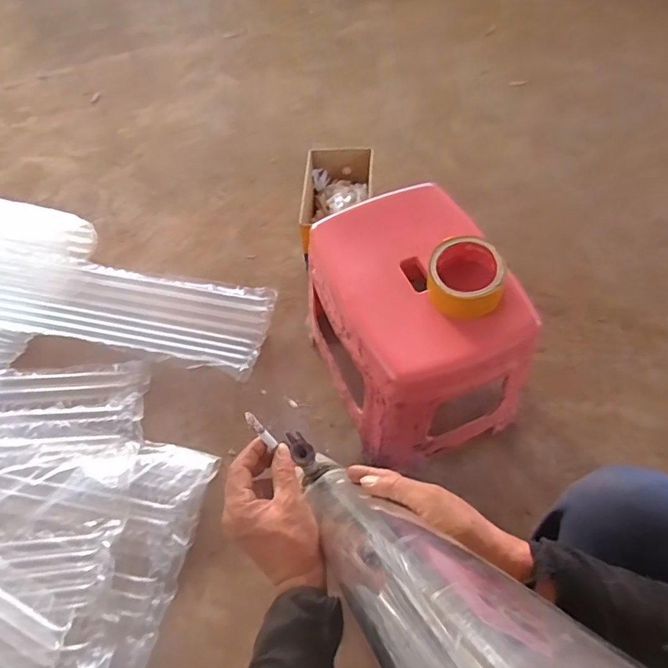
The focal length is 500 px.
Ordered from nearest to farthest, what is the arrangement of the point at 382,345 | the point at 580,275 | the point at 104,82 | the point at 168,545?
1. the point at 382,345
2. the point at 168,545
3. the point at 580,275
4. the point at 104,82

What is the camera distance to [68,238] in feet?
3.413

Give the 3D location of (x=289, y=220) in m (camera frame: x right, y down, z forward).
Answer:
(-0.098, -0.242, 1.114)

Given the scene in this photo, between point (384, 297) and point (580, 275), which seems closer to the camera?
point (384, 297)

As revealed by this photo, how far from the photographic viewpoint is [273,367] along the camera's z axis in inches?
35.49

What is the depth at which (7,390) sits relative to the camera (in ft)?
2.875

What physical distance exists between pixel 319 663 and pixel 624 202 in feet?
3.550

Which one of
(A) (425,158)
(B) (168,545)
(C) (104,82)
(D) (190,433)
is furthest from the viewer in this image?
(C) (104,82)

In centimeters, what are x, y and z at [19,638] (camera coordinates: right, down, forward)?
(-40.0, 38.9, 60.8)

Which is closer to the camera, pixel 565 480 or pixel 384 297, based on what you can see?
pixel 384 297

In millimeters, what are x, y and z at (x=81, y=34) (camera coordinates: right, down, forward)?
(-813, -953, 1684)

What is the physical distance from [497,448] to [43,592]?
0.693m

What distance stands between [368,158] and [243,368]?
1.622 feet

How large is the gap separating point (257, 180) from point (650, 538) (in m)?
1.068

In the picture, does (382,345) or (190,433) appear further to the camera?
(190,433)

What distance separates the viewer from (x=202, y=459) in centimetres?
78.7

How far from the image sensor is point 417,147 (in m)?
1.239

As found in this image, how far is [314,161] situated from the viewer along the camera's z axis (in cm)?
108.8

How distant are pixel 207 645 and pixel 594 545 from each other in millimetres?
526

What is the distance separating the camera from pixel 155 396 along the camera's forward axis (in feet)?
2.826

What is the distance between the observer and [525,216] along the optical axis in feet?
3.541

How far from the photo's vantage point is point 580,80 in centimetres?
130.2

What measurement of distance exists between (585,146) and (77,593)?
50.35 inches
